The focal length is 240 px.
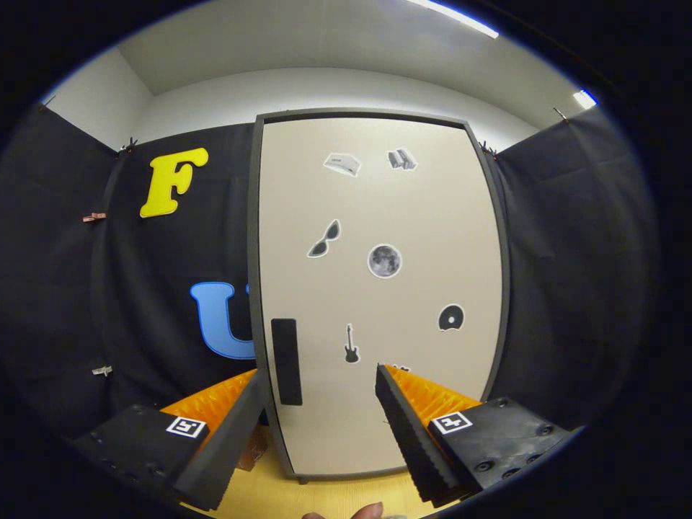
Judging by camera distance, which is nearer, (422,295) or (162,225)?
(422,295)

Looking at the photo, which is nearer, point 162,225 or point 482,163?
point 482,163

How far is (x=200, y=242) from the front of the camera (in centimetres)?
67.9

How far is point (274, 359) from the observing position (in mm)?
260

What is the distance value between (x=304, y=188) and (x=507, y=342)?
125.2 cm

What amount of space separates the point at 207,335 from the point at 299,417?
559 mm

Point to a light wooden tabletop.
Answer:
(351, 494)

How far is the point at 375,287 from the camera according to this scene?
27.8 cm

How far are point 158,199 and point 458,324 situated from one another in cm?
99.2

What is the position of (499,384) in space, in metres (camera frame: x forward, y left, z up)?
(0.897, -0.864, -0.748)

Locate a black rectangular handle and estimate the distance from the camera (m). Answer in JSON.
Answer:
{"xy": [286, 360], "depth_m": 0.260}

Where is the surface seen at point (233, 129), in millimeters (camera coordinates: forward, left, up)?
(735, 432, 612)

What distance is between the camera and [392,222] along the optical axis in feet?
0.941

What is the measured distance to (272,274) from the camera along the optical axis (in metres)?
0.270

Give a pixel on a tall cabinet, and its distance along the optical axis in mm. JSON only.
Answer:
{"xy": [383, 288], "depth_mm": 279}

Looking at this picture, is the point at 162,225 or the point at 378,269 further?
the point at 162,225

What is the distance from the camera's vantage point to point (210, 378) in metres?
0.639

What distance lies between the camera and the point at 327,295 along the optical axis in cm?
27.3

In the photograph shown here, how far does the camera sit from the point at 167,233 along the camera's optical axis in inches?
25.87

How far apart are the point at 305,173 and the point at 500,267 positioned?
310 millimetres
